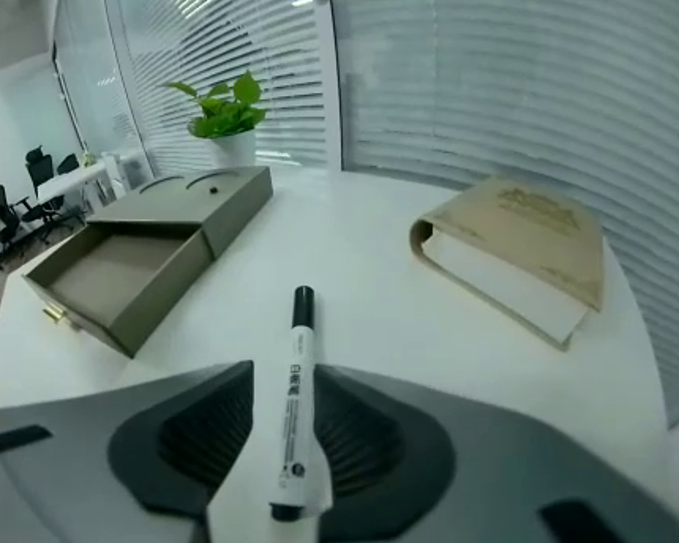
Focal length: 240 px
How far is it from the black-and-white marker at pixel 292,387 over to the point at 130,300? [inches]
About 5.3 inches

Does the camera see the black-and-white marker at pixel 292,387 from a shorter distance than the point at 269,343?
Yep

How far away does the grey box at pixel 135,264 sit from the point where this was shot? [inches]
About 8.6 inches

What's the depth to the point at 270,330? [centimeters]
About 17.0 centimeters

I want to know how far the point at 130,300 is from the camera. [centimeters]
About 13.4 centimeters

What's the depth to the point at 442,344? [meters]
About 0.165 meters

